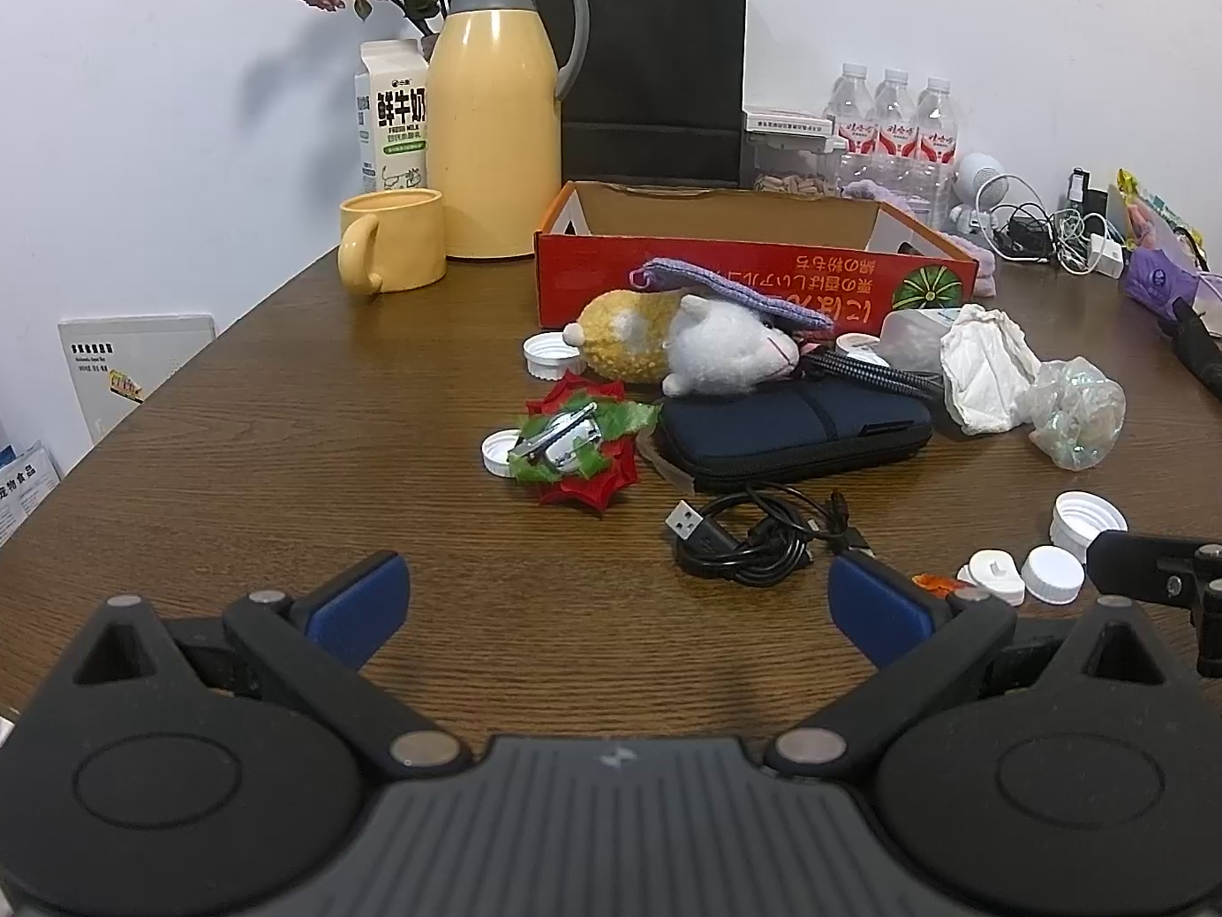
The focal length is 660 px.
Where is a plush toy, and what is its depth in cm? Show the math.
Pixel: (720, 348)
Edges: (666, 345), (796, 345)
Apparent size = 796 - 666 = 130 px
True size: about 6.4 cm
Depth = focal length * true size / apparent size = 660 * 6.4 / 130 = 32.5 cm
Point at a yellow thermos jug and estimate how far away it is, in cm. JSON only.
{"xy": [499, 88], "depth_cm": 56.3}
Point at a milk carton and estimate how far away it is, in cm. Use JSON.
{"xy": [391, 93], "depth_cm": 64.3}
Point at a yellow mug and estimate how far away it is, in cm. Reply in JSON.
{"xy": [391, 232], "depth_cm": 52.7}
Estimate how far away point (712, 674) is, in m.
0.210
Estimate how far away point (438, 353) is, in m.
0.439
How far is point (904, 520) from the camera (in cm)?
28.3
